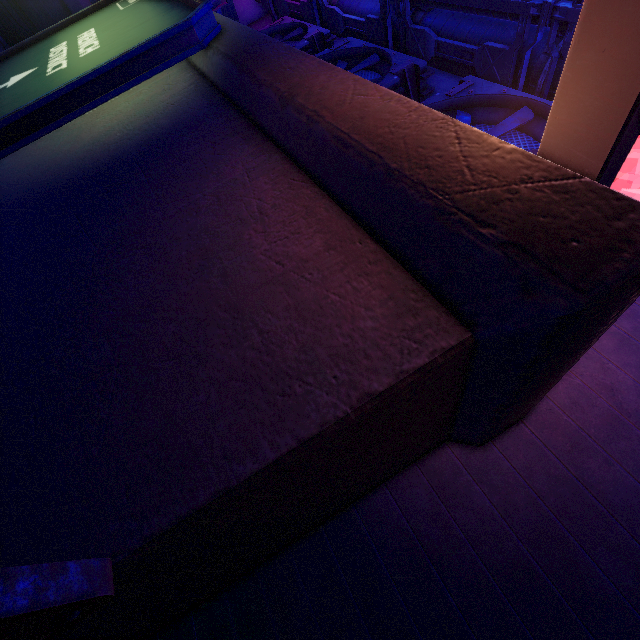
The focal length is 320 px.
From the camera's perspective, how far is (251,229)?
3.11m

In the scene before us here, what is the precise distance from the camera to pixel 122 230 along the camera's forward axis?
3754 millimetres

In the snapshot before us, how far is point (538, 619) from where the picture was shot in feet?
10.9

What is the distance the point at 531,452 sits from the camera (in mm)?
4086

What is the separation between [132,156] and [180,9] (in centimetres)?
396

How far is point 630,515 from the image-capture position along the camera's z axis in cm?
355

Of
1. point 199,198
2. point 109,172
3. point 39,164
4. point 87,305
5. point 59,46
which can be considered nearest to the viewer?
point 87,305

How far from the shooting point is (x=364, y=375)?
2.03 metres

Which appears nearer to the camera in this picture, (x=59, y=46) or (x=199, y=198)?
(x=199, y=198)

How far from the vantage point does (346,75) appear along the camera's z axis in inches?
136

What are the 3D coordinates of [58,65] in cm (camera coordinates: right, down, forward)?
(-542, -527, 663)

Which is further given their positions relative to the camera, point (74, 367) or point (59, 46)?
point (59, 46)

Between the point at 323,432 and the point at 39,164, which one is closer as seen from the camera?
the point at 323,432

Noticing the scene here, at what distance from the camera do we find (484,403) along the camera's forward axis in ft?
9.41

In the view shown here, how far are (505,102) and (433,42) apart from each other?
3.58 m

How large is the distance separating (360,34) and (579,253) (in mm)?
14257

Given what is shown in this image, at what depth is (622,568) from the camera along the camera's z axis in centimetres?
335

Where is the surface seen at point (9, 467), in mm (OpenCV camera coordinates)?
(-2316, 1100, 2387)

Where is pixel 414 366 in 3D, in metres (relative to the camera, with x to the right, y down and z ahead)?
(0.58, 0.29, 1.97)

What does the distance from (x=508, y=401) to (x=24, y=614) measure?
3006 millimetres

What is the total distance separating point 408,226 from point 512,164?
2.45 ft

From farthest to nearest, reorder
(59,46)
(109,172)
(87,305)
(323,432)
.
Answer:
1. (59,46)
2. (109,172)
3. (87,305)
4. (323,432)

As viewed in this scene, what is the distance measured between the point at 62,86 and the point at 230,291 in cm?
513
